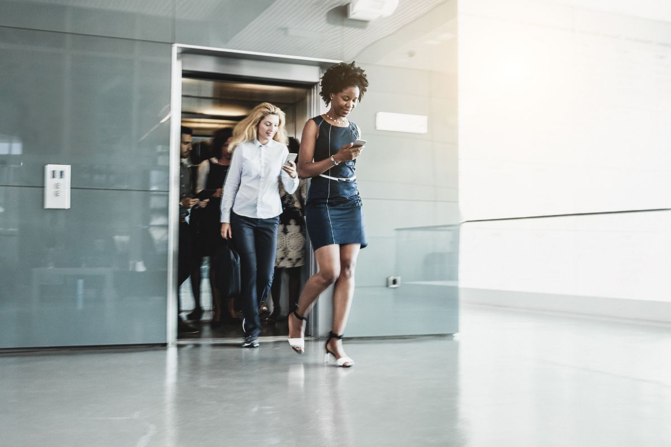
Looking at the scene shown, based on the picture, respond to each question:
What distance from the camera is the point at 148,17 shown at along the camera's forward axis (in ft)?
13.9

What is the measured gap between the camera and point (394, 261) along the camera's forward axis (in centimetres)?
481

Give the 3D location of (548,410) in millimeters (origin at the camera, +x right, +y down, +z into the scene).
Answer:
(879, 773, 2582)

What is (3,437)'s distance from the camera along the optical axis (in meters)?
2.13

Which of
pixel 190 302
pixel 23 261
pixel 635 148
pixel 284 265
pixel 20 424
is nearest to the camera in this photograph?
pixel 20 424

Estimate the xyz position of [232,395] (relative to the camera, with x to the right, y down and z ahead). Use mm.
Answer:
(-462, 770, 2797)

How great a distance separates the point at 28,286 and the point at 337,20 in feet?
9.29

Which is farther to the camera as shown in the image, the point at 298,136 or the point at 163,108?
the point at 298,136

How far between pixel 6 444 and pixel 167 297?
218 cm

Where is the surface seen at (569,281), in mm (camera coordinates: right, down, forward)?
(2938, 734, 7844)

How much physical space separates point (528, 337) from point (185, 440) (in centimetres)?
347

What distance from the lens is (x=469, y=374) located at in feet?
11.0

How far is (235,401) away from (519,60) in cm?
846

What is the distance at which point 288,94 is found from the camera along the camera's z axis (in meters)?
5.54

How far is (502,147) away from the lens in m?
9.97

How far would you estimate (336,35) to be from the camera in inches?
184

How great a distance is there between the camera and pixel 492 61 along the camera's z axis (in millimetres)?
9852

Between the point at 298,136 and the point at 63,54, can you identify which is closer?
the point at 63,54

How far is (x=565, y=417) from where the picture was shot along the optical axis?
2.48 meters

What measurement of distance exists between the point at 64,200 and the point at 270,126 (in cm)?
142

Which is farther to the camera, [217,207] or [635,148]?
[635,148]

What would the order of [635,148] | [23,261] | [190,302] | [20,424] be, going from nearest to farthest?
[20,424] → [23,261] → [190,302] → [635,148]

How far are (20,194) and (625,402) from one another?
3622mm
